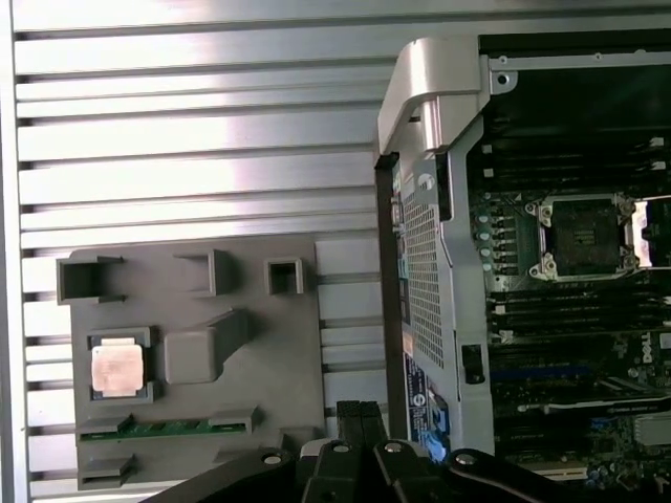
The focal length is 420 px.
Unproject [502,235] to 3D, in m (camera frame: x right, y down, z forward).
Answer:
(0.146, -0.018, 0.358)

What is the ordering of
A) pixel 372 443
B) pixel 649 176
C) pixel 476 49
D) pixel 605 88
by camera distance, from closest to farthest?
pixel 372 443 → pixel 476 49 → pixel 605 88 → pixel 649 176

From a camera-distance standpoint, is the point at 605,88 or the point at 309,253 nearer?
the point at 605,88

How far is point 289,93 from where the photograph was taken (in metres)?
0.381

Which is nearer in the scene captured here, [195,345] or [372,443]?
[372,443]

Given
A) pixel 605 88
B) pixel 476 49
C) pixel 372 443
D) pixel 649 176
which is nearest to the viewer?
pixel 372 443

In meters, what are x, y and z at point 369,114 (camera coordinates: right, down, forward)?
(0.033, -0.130, 0.382)

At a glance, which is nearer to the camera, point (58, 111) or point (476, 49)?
point (476, 49)

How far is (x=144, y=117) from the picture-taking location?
1.242ft

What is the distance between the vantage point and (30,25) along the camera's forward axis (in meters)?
0.380

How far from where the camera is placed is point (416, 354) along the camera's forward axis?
30.4cm

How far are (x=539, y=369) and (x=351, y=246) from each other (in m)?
0.193

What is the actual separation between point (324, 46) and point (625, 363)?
15.40 inches

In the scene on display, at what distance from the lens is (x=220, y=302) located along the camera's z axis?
36.8 centimetres

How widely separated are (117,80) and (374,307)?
0.315 m

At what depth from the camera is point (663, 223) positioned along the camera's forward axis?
36.4 cm

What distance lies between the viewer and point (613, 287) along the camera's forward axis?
359mm

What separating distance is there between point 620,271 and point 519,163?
0.423 ft

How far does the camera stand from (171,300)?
0.367m

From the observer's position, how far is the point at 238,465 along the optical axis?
0.104 meters

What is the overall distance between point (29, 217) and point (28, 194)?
2.1cm

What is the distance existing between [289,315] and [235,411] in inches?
3.71

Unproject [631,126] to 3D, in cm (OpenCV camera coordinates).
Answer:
(25.6, -11.1, 35.3)
